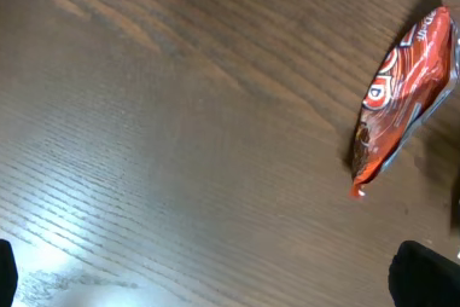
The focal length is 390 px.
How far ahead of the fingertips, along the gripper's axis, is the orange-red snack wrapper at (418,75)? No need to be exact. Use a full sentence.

The orange-red snack wrapper at (418,75) lies ahead of the gripper tips, along the gripper axis, by 23cm.

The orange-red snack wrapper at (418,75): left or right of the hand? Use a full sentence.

To center on the orange-red snack wrapper at (418,75), the arm must translate right.

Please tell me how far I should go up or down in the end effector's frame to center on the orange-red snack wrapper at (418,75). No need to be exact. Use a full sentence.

For the arm to point straight at the orange-red snack wrapper at (418,75), its up/down shift in gripper coordinates is 3cm down.

